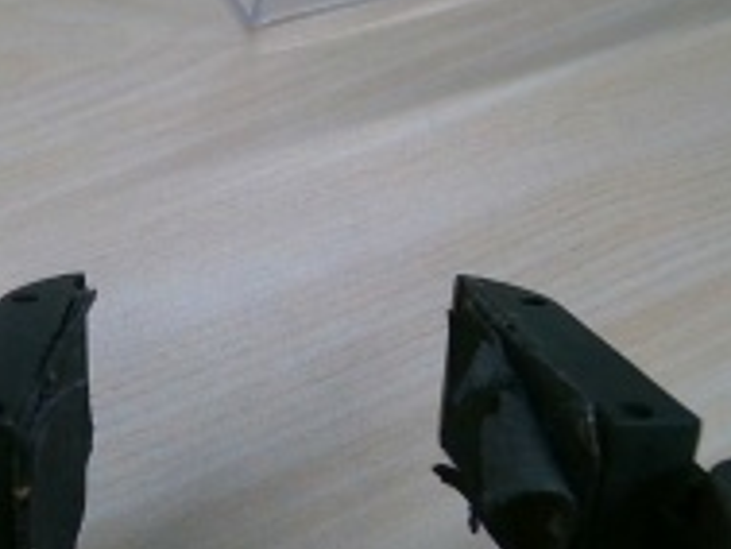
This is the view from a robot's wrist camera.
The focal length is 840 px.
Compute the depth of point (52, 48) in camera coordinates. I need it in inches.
Approximately 6.8 in
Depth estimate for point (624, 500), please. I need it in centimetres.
Approximately 7.7 cm
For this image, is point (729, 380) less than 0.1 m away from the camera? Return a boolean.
False
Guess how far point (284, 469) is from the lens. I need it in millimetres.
Approximately 136 mm
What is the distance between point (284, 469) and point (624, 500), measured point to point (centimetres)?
Approximately 6.9 cm
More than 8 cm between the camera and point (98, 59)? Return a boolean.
True
